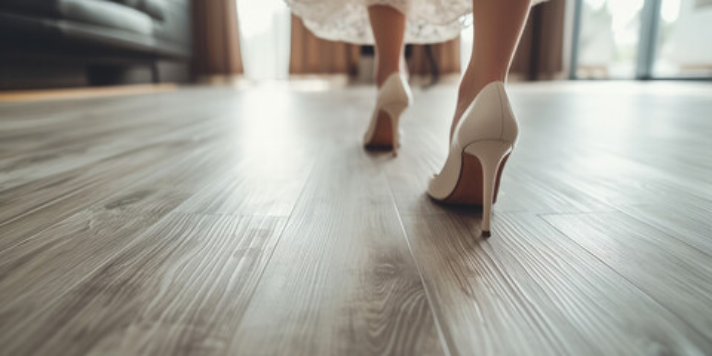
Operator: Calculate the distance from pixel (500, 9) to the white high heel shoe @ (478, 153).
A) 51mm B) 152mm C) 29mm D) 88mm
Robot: B)
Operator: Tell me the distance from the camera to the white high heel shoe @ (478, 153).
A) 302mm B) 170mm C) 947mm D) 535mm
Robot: D)
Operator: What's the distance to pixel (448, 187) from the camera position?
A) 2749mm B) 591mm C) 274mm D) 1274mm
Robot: B)
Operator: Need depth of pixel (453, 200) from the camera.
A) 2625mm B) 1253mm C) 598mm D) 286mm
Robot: C)
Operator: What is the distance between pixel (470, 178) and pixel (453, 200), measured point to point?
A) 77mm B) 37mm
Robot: B)
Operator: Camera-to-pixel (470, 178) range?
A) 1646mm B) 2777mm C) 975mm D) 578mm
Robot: D)
